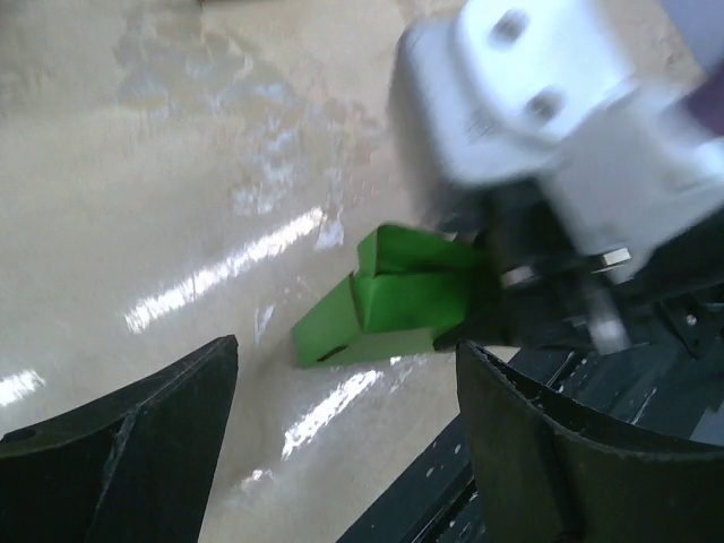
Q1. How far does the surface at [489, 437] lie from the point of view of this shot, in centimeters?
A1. 10.5cm

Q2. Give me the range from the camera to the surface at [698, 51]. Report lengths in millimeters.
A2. 550mm

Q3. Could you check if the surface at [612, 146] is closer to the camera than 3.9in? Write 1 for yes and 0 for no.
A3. 1

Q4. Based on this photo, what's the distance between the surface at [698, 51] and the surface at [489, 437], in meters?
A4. 0.670m

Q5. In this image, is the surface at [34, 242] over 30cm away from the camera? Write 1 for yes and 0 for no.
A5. 0

